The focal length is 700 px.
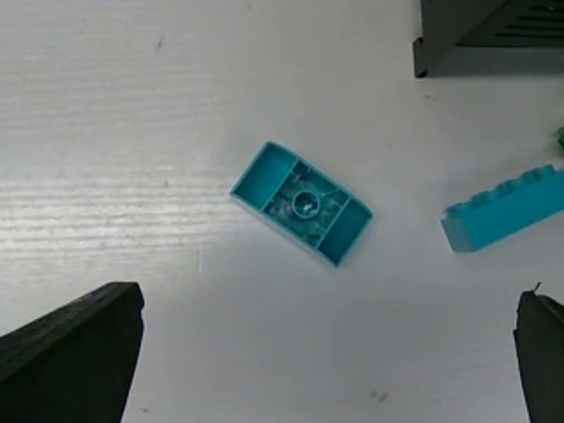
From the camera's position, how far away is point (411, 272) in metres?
0.364

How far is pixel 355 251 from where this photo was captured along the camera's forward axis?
1.188 feet

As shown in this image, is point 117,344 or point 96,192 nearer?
point 117,344

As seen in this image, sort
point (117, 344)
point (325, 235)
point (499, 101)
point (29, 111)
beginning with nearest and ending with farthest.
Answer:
point (117, 344) < point (325, 235) < point (29, 111) < point (499, 101)

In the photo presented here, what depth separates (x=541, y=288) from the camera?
0.371 meters

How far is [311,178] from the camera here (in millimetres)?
323

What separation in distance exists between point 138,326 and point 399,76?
25.3cm

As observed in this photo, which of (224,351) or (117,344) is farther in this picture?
(224,351)

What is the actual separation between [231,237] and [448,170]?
12.1cm

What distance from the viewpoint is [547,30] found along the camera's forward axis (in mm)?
317

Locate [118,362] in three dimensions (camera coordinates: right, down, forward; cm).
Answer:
(-3.2, 3.0, 14.0)

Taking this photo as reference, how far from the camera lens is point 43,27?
0.354 metres

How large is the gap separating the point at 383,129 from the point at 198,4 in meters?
0.115

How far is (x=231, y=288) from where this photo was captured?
355 mm

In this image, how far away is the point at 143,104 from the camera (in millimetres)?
356

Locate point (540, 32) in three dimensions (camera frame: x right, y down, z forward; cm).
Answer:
(12.3, -8.6, 32.1)

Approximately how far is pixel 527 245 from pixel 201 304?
17.9cm

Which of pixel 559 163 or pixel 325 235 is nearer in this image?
pixel 325 235

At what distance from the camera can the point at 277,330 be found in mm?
357

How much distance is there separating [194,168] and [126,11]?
0.281 feet

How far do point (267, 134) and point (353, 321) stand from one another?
107 mm

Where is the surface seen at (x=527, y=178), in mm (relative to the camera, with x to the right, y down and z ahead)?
(130, -17, 356)

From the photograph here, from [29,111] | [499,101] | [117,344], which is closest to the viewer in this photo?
[117,344]
